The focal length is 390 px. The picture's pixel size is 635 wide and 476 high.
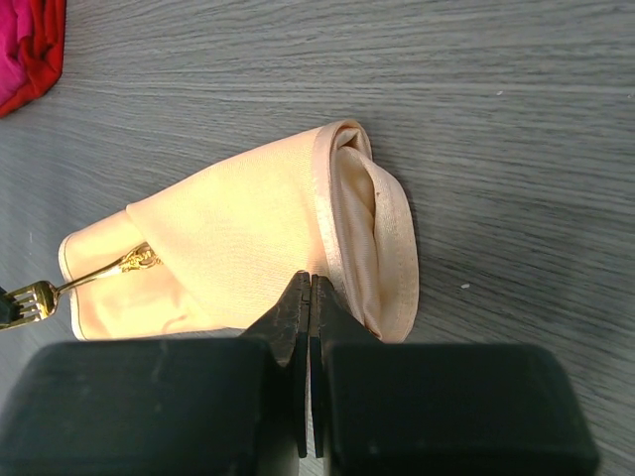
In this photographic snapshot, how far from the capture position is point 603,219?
4.31 inches

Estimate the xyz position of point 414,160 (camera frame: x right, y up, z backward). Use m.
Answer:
(0.035, 0.029, -0.143)

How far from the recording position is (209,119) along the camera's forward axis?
8.44 inches

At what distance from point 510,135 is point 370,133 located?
5.2 centimetres

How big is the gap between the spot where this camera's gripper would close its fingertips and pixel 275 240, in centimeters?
2.7

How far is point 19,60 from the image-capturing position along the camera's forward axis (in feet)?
1.06

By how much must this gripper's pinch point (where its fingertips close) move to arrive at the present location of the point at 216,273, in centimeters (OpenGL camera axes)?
(-4.6, 0.1, -3.6)

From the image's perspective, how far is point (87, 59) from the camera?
0.30 metres

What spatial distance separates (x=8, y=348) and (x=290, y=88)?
494 millimetres

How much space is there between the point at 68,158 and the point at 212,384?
374 mm

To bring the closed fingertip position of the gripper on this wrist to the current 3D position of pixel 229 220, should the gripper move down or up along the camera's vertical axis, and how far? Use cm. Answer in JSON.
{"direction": "up", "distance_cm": 2.6}

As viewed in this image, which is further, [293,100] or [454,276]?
[293,100]

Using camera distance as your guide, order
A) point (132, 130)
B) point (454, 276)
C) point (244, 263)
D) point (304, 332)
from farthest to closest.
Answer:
1. point (132, 130)
2. point (244, 263)
3. point (454, 276)
4. point (304, 332)

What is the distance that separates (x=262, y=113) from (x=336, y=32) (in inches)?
2.03

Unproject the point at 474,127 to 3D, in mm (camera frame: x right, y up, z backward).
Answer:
(52, 37, -130)

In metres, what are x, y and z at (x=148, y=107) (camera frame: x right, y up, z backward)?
(-0.112, 0.085, -0.252)

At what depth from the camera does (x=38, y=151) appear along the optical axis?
0.38 meters

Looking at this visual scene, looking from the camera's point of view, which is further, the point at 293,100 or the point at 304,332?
the point at 293,100

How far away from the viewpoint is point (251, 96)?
0.19 meters

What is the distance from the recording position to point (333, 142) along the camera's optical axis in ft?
0.46

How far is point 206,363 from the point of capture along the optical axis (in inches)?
1.34

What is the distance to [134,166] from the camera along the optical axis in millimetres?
266

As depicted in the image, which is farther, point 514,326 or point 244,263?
point 244,263

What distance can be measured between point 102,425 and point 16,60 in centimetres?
40.9

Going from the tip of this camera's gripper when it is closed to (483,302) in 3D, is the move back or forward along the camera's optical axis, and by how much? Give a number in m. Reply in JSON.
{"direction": "back", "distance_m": 0.019}

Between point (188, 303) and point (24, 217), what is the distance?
31.7cm

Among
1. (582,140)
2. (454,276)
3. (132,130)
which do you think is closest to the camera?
(582,140)
